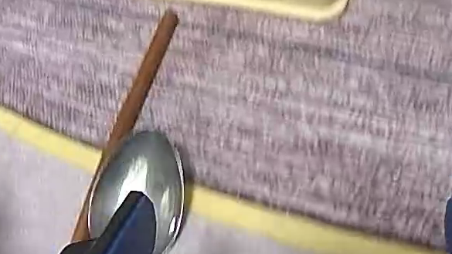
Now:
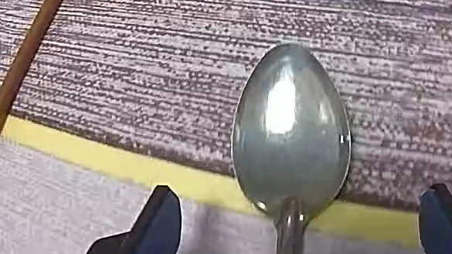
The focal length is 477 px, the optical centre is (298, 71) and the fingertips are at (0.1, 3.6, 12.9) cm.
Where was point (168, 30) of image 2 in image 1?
[290, 94]
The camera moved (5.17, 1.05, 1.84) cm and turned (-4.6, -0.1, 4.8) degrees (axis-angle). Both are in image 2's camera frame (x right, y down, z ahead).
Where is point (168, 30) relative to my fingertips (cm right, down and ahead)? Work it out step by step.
Match in image 1: (290, 94)
Lens distortion: small
Corrected for the turn = (290, 94) rotated by (4.6, 0.1, -4.8) degrees = (291, 56)
Shift in x = 291 − 168 = 123 px
Pixels from centre = 291 − 298 = -7 px
Depth = (focal length × move right − pixels from centre × move ahead) ÷ shift = (477 × 5.17 − (-7) × 1.84) ÷ 123 = (2466.09 − (-12.88)) ÷ 123 = 2478.97 ÷ 123 = 20.2 cm
Right of the camera ≈ -5.7 cm
Down from the camera ≈ -1.8 cm
Offset = (right, down, depth) − fingertips = (-5.7, -1.8, 20.2) − (0.1, 3.6, 12.9) = (-5.8, -5.4, 7.3) cm
Between the fingers? no
